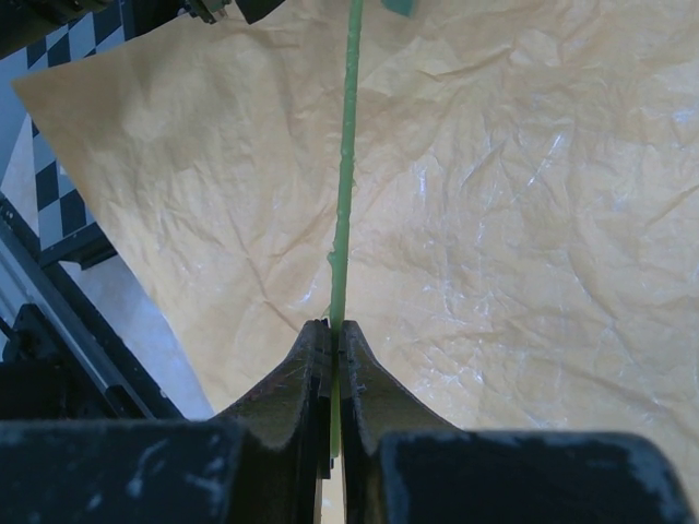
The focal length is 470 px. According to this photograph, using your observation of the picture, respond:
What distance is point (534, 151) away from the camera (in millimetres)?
232

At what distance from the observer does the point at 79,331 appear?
0.433 m

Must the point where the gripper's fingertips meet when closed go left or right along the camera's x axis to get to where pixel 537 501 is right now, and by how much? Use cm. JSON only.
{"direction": "right", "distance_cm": 1.7}

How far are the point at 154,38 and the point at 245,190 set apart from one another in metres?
0.128

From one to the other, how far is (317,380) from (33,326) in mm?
465

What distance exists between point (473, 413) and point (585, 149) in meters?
0.140

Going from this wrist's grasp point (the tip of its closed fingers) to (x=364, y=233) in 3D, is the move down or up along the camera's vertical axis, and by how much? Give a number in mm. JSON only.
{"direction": "up", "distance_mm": 38}

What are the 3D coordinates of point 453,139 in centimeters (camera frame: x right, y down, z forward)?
(5.6, -6.6, 25.2)

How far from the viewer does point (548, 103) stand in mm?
230

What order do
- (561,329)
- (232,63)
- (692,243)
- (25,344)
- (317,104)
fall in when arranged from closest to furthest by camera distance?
(692,243)
(561,329)
(317,104)
(232,63)
(25,344)

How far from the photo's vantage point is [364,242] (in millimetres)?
277

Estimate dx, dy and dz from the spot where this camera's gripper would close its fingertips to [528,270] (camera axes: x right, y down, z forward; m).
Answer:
(0.092, -0.017, 0.083)

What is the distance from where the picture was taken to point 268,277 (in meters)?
0.309

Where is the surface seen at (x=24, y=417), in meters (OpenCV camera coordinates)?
(-0.263, 0.126, 0.376)

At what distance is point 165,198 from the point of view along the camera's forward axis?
1.045 ft

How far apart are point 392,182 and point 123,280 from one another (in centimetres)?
26.1

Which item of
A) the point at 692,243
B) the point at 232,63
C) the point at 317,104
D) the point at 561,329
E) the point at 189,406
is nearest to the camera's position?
the point at 692,243

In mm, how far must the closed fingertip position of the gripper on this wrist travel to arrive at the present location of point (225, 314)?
189

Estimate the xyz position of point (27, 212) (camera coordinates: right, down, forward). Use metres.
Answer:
(-0.339, -0.052, 0.492)

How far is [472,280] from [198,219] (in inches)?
7.24

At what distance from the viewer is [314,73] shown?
11.57 inches

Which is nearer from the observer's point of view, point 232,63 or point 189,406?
point 232,63

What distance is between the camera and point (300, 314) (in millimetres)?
297

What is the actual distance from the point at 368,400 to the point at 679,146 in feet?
0.648

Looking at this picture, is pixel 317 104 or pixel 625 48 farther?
pixel 317 104

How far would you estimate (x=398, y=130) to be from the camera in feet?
0.876

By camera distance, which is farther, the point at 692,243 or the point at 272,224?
the point at 272,224
